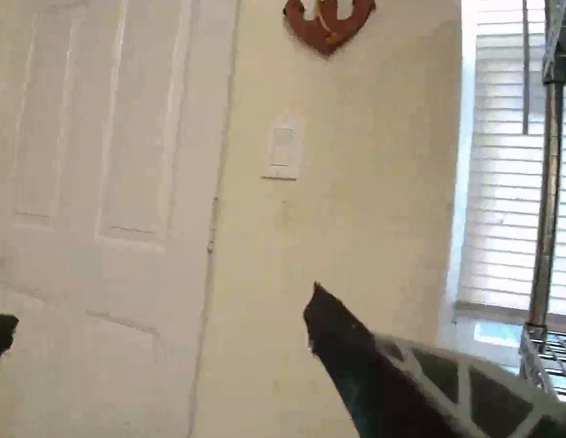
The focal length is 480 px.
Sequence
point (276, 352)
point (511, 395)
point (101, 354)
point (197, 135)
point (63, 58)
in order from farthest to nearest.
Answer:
point (63, 58) → point (101, 354) → point (197, 135) → point (276, 352) → point (511, 395)

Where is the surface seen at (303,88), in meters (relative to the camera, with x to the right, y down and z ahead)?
(0.044, -0.235, 0.872)

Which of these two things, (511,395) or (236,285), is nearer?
(511,395)

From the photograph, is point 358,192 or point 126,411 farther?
point 126,411

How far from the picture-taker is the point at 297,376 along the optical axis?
2.766ft

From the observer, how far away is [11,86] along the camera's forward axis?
4.076ft

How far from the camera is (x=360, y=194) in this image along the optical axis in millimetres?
826

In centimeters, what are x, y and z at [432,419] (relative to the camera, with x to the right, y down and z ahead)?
(2.5, 3.2, 8.0)

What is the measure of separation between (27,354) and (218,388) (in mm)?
595

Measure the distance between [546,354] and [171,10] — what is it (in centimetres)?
95.3

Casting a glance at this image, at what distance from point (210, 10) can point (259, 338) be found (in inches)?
26.84

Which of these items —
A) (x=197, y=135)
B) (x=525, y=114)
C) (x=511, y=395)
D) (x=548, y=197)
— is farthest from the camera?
(x=197, y=135)

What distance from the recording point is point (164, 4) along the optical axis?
3.429ft

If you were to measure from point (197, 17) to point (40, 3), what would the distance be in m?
0.583

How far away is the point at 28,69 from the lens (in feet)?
3.996

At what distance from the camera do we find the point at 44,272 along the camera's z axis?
114.0cm

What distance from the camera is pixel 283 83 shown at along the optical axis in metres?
0.888

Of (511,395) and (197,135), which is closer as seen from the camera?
(511,395)

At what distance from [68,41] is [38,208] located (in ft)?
1.532

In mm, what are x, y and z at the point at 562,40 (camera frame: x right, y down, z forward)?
(348, -213, 595)

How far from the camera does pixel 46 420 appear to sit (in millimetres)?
1103

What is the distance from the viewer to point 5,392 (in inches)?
46.00

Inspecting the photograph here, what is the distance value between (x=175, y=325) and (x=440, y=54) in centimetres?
69.7
